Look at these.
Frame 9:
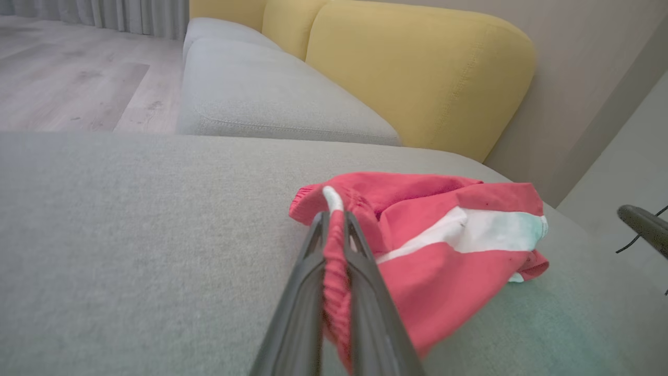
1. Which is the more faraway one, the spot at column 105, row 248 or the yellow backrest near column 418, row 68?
the yellow backrest near column 418, row 68
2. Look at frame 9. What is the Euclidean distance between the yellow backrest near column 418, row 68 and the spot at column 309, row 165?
~603 mm
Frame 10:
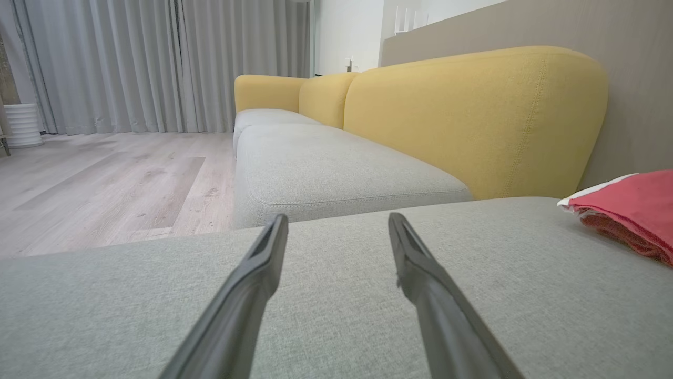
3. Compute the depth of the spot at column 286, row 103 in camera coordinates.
~2527 mm
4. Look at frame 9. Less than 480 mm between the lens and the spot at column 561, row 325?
yes
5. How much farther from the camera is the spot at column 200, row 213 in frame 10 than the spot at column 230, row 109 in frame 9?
605 mm
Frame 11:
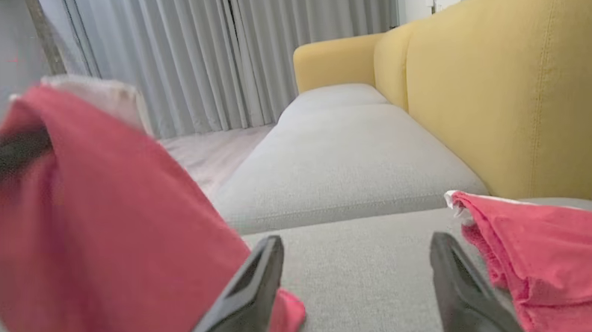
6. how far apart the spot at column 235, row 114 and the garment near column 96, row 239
~3721 mm
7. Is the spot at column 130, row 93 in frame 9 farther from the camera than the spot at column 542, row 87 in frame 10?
yes
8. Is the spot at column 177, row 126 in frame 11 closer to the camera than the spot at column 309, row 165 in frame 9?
no
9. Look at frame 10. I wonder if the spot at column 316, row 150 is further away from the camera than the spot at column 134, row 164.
no
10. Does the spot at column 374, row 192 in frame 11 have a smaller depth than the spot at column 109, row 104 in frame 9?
yes
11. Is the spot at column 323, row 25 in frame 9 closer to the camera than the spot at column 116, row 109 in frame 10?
yes
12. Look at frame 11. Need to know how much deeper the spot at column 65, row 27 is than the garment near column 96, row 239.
~3520 mm
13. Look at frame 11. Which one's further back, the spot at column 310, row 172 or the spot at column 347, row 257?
the spot at column 310, row 172
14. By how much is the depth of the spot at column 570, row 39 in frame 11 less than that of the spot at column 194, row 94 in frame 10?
2473 mm
